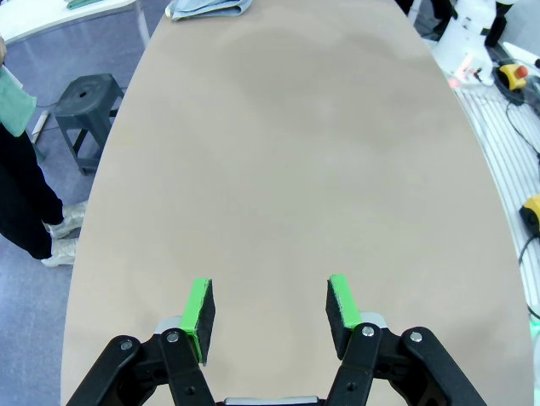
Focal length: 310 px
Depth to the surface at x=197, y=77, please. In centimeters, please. 48.0
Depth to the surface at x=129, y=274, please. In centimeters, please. 32.0
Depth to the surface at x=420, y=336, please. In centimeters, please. 9.0
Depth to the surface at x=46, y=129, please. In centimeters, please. 159.2
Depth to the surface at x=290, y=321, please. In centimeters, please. 30.2
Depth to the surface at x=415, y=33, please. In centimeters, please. 59.7
